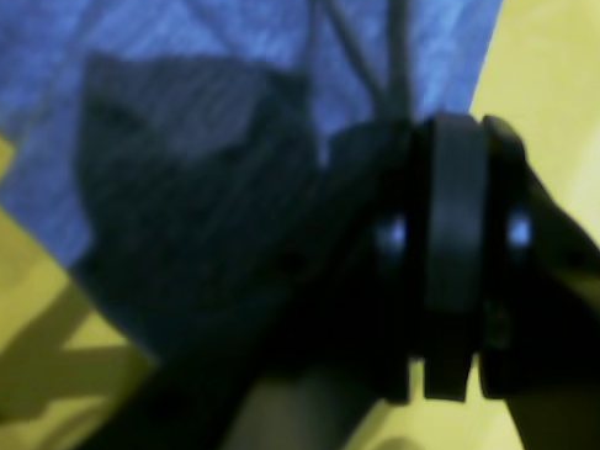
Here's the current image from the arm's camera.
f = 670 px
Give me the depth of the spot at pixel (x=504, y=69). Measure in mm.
~205 millimetres.
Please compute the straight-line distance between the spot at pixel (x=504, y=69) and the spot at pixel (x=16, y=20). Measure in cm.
~13.4 centimetres.
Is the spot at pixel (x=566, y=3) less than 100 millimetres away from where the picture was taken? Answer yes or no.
No.
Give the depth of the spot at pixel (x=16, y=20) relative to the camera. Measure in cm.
~16.3 centimetres.
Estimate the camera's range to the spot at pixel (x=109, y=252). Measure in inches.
~6.7 inches.
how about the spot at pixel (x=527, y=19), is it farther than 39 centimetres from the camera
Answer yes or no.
No.
